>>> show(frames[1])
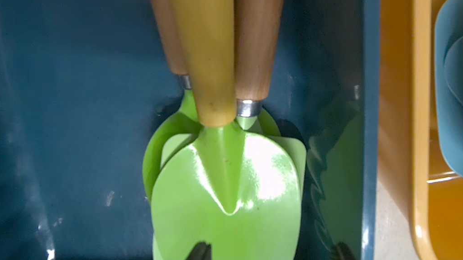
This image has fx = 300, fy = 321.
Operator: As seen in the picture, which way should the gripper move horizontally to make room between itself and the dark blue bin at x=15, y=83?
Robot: right
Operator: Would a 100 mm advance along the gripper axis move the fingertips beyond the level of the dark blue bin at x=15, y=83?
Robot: yes
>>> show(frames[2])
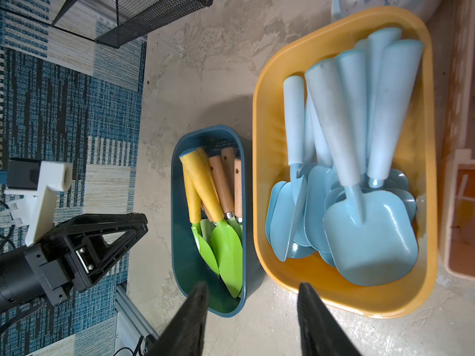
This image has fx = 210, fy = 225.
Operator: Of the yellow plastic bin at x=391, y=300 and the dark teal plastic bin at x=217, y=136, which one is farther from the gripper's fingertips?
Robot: the dark teal plastic bin
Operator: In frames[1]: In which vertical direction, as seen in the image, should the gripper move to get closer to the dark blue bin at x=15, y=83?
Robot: up
